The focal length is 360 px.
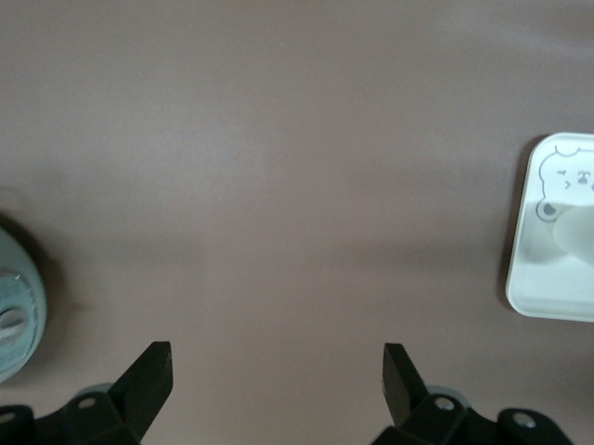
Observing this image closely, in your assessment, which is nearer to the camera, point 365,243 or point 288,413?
point 365,243

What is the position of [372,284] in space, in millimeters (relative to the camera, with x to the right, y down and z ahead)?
(93, 74, 461)

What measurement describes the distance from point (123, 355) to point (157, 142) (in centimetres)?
29.9

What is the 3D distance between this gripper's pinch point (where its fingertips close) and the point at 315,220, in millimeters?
298

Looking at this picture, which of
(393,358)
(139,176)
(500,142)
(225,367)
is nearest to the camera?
(393,358)

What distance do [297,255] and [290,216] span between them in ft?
0.17

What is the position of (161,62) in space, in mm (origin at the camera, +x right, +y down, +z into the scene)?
(-169, -199, 434)

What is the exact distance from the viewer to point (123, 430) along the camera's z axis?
8.6 centimetres

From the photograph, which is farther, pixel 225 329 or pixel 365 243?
pixel 225 329

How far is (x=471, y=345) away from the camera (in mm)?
465

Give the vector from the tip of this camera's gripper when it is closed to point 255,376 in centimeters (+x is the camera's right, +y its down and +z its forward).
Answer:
(-5.1, 14.5, 32.8)

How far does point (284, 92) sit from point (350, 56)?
8.7 cm

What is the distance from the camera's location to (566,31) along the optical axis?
40.0 cm

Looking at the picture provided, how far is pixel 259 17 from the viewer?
1.373 feet

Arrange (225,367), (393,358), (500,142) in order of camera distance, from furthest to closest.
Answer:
(225,367)
(500,142)
(393,358)

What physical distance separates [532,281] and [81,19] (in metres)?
0.64

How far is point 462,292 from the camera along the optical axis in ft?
1.49

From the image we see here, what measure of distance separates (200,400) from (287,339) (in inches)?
6.18

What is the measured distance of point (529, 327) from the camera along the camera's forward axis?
45.7cm

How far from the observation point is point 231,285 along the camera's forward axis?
0.47 m

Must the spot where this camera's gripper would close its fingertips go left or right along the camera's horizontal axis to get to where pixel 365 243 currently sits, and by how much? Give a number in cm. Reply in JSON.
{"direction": "right", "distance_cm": 9.2}

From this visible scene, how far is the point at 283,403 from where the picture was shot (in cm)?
49.6

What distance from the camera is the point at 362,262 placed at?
1.499ft

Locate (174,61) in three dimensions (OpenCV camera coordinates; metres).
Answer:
(-0.151, -0.200, 0.433)

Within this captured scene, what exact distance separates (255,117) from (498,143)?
292 mm

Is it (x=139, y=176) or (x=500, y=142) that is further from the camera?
(x=139, y=176)

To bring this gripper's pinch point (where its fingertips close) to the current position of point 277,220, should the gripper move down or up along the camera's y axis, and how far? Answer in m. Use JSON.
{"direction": "up", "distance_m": 0.070}
